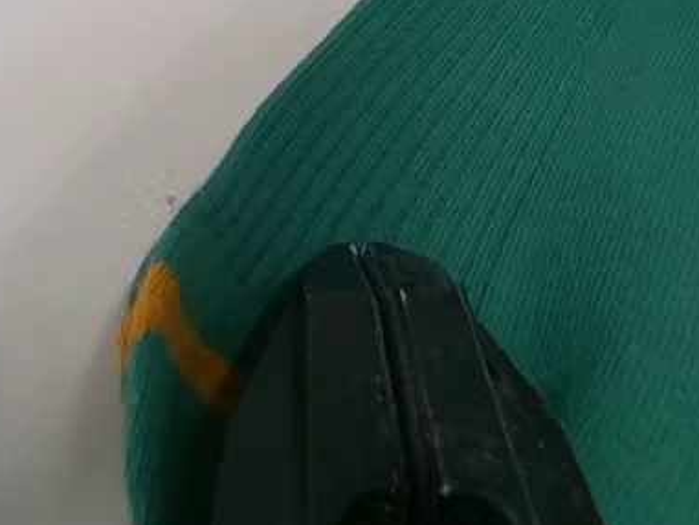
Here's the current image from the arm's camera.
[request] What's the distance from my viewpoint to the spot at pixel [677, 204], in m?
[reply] 0.114 m
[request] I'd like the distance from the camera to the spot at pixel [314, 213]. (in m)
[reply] 0.097 m
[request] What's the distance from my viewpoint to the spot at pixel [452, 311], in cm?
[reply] 7.4 cm
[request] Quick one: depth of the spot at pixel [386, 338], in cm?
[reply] 6.9 cm
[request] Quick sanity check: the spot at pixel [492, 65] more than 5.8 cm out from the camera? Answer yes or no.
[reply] yes
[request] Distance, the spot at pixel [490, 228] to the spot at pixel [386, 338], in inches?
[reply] 1.6 in
